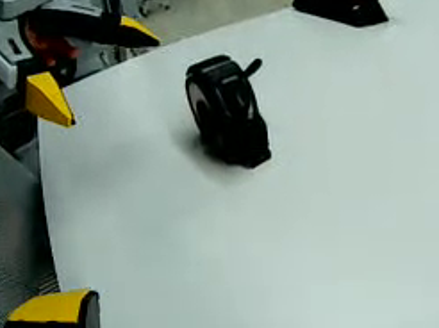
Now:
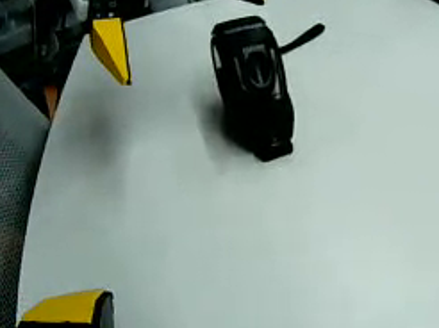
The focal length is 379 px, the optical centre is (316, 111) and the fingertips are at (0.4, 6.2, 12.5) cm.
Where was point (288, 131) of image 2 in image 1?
[265, 141]
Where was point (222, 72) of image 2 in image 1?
[204, 103]
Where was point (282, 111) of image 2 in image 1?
[257, 127]
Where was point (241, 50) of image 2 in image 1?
[220, 82]
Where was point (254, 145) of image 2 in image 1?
[240, 157]
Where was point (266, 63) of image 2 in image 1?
[243, 89]
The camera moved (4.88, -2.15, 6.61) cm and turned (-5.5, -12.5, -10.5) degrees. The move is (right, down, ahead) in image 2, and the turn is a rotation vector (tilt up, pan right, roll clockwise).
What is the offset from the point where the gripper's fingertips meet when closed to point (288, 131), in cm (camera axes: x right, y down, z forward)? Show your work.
Match in image 1: (265, 141)
Lens distortion: small
Without the rotation = (265, 141) rotated by (5.5, 12.5, 10.5) degrees = (346, 102)
Disparity in x = 346 - 288 = 58 px
Pixels from centre = 346 - 316 = 30 px
Depth = (focal length * move right - pixels from centre * move ahead) / disparity = (379 * 4.88 - 30 * 6.61) / 58 = (1849.52 - 198.3) / 58 = 1651.22 / 58 = 28.5 cm
Right of the camera = (x - centre x) * depth / focal length = (288 - 316) * 28.5 / 379 = -2.1 cm
Down from the camera = (y - centre y) * depth / focal length = (131 - 111) * 28.5 / 379 = 1.5 cm
From the fingertips = (right, down, depth) - fingertips = (-2.1, 1.5, 28.5) - (0.4, 6.2, 12.5) = (-2.5, -4.7, 16.0) cm
Between the fingers? no
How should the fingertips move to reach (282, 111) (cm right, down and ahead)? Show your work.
Match in image 1: (257, 127)
Lens distortion: small
Without the rotation = (257, 127) rotated by (5.5, 12.5, 10.5) degrees = (341, 87)
Disparity in x = 341 - 282 = 59 px
Pixels from centre = 341 - 316 = 25 px
Depth = (focal length * move right - pixels from centre * move ahead) / disparity = (379 * 4.88 - 25 * 6.61) / 59 = (1849.52 - 165.25) / 59 = 1684.27 / 59 = 28.5 cm
Right of the camera = (x - centre x) * depth / focal length = (282 - 316) * 28.5 / 379 = -2.6 cm
Down from the camera = (y - centre y) * depth / focal length = (111 - 111) * 28.5 / 379 = 0.0 cm
From the fingertips = (right, down, depth) - fingertips = (-2.6, 0.0, 28.5) - (0.4, 6.2, 12.5) = (-3.0, -6.2, 16.0) cm
Between the fingers? no
